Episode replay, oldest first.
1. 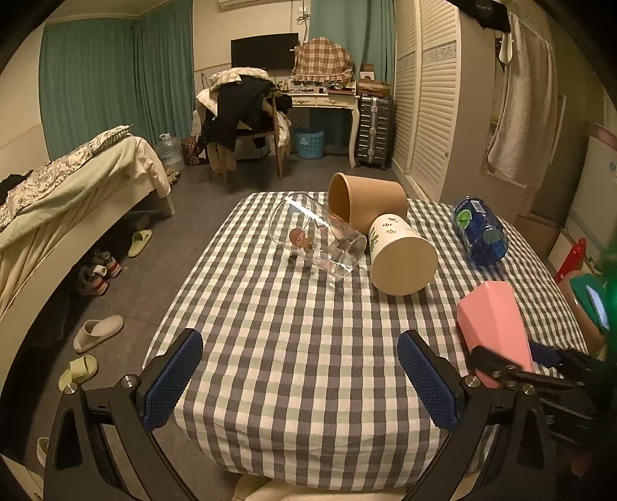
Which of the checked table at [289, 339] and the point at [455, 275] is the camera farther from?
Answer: The point at [455, 275].
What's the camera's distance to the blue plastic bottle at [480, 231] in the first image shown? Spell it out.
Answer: Twenty-five centimetres.
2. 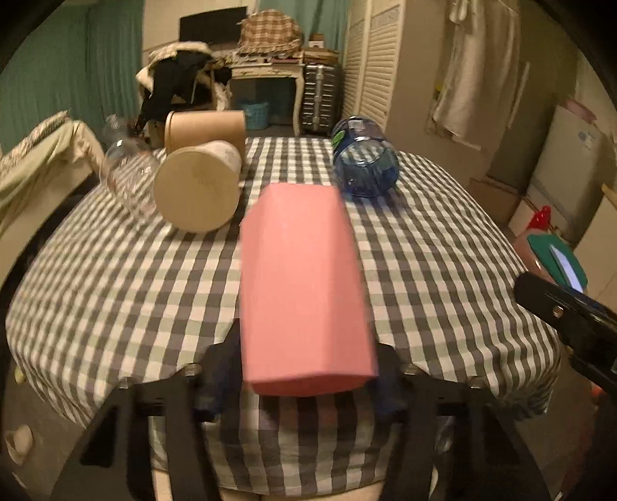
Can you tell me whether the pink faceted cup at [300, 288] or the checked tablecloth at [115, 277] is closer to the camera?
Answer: The pink faceted cup.
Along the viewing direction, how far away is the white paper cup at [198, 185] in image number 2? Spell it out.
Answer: Sixteen centimetres.
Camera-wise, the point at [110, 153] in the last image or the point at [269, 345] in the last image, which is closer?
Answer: The point at [269, 345] in the last image.
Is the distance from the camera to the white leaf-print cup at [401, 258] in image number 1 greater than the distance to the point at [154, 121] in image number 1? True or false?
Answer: False.
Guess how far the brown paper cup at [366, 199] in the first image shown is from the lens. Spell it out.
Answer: Twenty-seven centimetres.
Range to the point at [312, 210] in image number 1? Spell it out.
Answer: Twenty-six centimetres.
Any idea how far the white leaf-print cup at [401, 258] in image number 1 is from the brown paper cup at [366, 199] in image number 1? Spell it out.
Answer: Ten centimetres.
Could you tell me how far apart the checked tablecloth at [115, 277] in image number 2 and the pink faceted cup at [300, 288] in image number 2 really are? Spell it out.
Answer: Sixteen centimetres.
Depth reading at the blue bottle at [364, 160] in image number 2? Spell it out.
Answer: Twenty-one centimetres.
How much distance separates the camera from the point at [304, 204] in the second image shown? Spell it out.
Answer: Eleven centimetres.
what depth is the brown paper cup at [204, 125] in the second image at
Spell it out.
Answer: Twenty-one centimetres.
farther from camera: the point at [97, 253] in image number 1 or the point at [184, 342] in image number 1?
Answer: The point at [97, 253] in image number 1.
